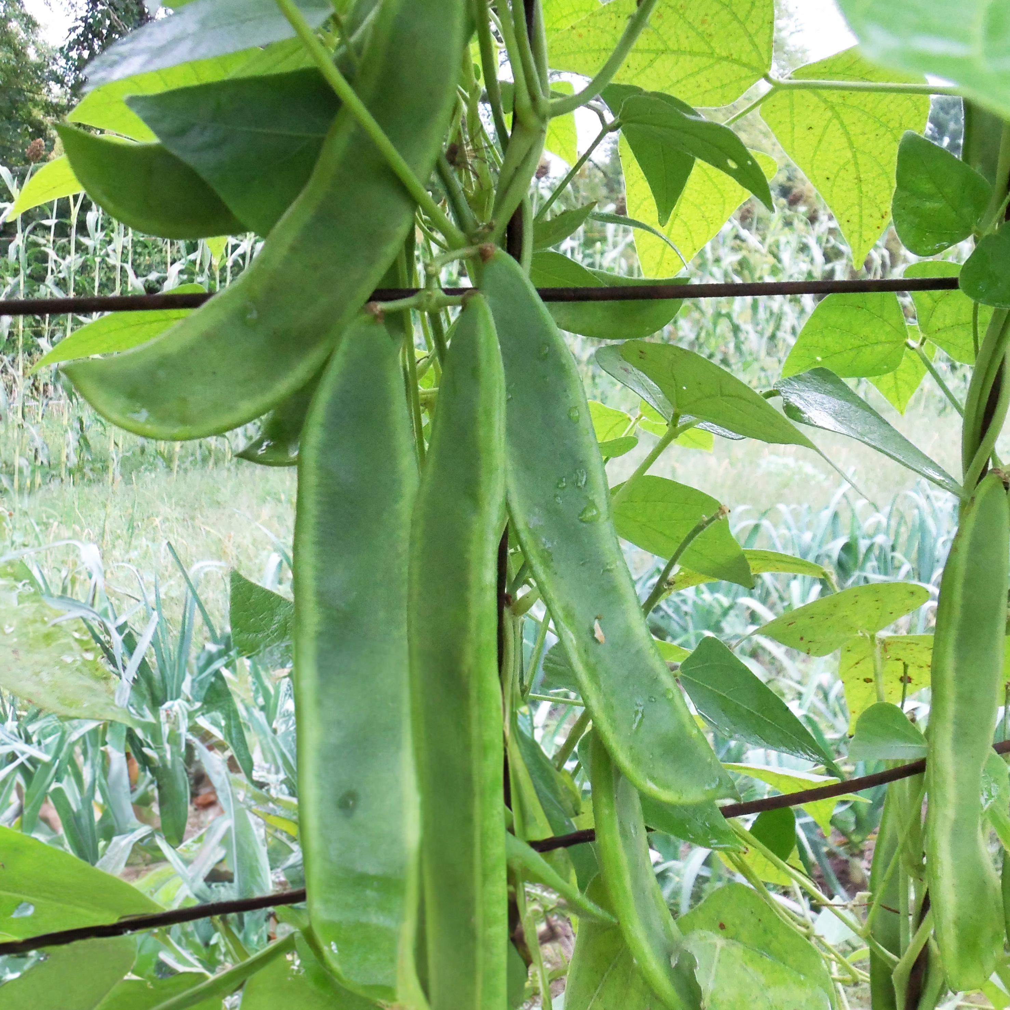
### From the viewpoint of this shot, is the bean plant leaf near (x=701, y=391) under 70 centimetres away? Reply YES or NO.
YES

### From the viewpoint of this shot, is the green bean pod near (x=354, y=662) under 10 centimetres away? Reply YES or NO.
NO

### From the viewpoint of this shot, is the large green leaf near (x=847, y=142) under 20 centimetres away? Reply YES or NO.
NO

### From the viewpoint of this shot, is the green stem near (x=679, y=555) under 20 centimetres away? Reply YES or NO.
NO

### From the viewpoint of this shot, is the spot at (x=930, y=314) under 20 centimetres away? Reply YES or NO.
NO

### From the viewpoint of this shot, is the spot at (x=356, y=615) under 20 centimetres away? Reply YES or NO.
NO

